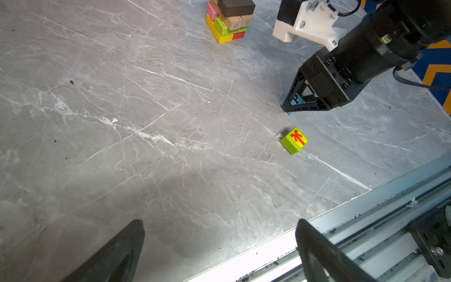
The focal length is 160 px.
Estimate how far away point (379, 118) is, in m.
0.330
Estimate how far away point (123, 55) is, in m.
0.257
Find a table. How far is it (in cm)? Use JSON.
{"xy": [146, 122], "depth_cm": 22.6}
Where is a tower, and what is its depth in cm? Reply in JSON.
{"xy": [229, 22], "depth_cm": 27.6}
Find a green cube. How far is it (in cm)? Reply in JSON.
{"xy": [288, 144], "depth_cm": 24.8}
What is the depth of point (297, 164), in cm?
25.1
